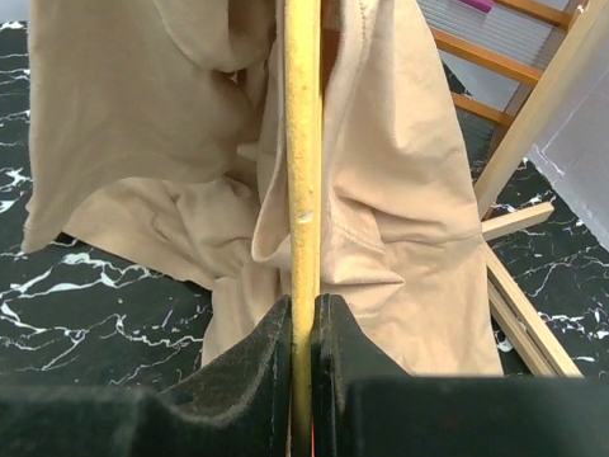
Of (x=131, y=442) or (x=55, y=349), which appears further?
(x=55, y=349)

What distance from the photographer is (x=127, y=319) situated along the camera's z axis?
0.409m

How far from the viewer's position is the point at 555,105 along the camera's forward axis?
0.356 m

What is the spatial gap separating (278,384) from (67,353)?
1.120ft

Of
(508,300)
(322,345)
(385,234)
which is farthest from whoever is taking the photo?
(508,300)

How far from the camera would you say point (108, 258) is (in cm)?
44.1

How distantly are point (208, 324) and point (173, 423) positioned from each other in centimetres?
38.2

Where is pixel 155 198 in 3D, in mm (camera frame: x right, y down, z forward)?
(-130, -26, 447)

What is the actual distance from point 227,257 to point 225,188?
58 mm

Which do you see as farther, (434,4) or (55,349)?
(434,4)

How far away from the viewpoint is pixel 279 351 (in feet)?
0.346

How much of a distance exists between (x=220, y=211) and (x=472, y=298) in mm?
222

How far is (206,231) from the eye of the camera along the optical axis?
1.364ft

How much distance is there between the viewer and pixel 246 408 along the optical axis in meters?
0.069

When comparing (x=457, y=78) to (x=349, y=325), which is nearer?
(x=349, y=325)

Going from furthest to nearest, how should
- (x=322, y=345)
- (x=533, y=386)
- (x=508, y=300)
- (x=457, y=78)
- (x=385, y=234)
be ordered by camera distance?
1. (x=457, y=78)
2. (x=508, y=300)
3. (x=385, y=234)
4. (x=322, y=345)
5. (x=533, y=386)

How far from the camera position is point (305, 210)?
11.7 cm

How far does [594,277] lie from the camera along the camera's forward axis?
20.11 inches

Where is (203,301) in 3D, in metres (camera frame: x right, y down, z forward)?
(-0.085, 0.062, 0.429)

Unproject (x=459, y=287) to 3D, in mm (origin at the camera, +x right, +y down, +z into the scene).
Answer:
(129, 49, 406)

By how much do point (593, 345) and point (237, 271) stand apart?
0.345m

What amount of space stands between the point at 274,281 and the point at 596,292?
0.351m

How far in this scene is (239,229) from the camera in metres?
0.413
